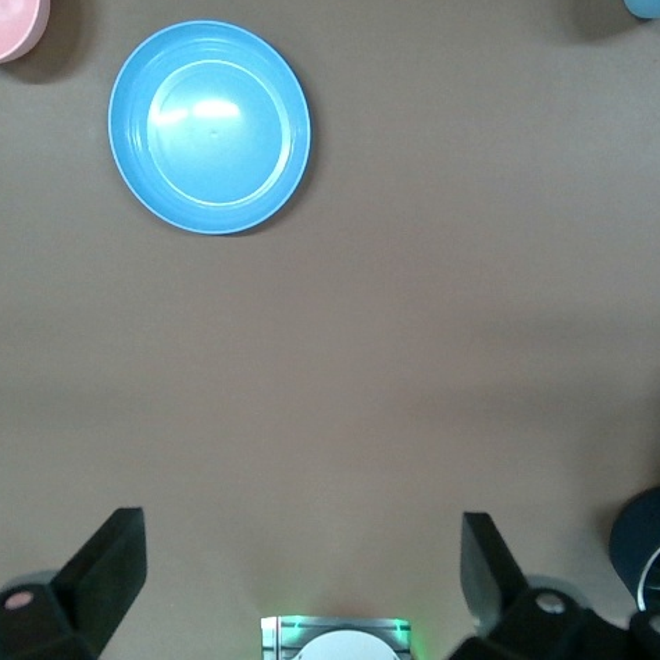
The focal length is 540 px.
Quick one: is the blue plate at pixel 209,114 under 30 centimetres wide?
yes

